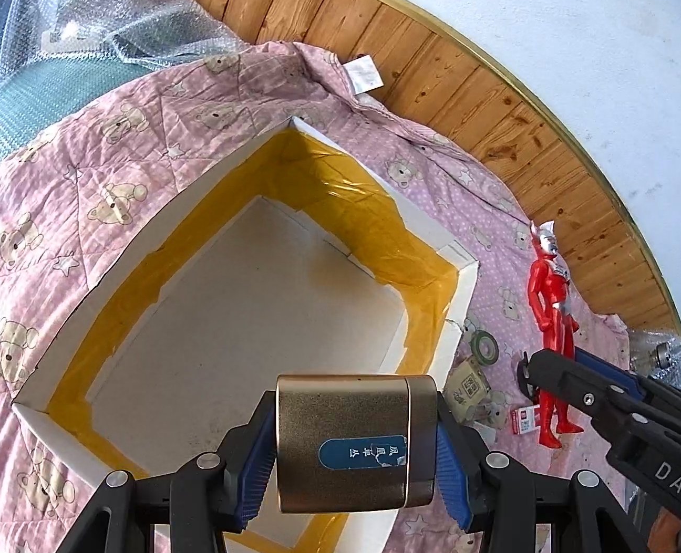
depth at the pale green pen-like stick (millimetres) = Pale green pen-like stick not found.
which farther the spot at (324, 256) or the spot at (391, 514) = spot at (324, 256)
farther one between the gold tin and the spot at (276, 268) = spot at (276, 268)
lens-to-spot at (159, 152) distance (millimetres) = 322
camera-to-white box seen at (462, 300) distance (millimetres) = 261
